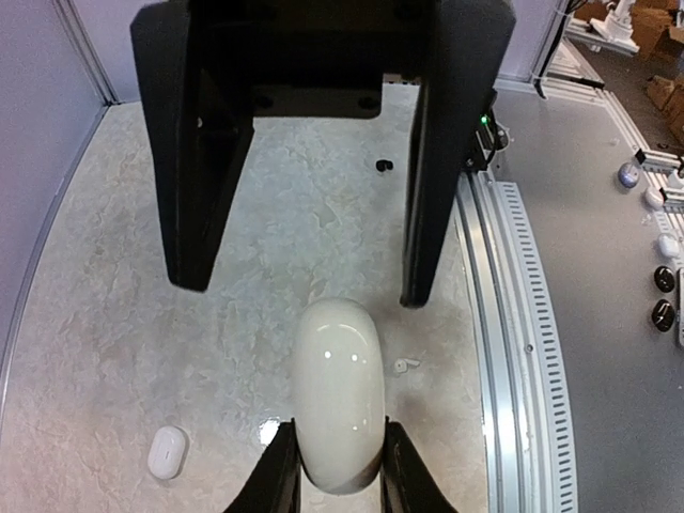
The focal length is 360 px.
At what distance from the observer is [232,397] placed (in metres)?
0.402

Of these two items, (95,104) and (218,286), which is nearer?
(218,286)

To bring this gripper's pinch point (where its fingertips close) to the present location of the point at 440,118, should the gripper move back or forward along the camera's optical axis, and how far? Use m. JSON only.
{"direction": "back", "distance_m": 0.017}

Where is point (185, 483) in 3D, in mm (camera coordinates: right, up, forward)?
(-182, -276, 346)

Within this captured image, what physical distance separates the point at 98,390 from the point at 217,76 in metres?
0.479

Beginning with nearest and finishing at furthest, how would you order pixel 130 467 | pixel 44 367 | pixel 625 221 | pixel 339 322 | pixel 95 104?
pixel 339 322 < pixel 130 467 < pixel 44 367 < pixel 625 221 < pixel 95 104

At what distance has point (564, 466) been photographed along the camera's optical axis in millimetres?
346

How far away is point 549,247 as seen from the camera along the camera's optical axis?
501 mm

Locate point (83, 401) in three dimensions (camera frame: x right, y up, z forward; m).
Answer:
(-0.349, -0.205, 0.386)

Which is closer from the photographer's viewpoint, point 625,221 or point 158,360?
point 158,360

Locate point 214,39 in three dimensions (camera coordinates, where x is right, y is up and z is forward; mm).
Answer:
(-36, 62, 90)

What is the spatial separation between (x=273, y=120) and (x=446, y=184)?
614 millimetres

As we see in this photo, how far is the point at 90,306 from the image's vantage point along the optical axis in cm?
45.4

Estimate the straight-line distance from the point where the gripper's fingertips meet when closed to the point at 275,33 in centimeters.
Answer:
12.0

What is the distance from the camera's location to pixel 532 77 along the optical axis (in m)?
0.702

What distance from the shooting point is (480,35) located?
0.070 m

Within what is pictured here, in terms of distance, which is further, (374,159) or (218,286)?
(374,159)

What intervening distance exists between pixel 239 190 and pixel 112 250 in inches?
9.00

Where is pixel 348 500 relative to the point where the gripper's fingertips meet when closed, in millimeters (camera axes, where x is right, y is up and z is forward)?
(11, -227, 251)

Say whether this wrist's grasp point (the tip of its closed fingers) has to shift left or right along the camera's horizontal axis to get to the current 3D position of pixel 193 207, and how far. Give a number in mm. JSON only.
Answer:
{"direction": "left", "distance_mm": 39}

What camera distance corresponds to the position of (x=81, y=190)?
0.562m

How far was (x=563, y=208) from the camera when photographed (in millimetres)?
537

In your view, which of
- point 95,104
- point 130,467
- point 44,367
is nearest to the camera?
point 130,467

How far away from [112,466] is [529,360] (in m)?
0.559

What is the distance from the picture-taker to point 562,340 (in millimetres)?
430

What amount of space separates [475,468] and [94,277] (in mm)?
593

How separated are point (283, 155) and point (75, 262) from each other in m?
0.396
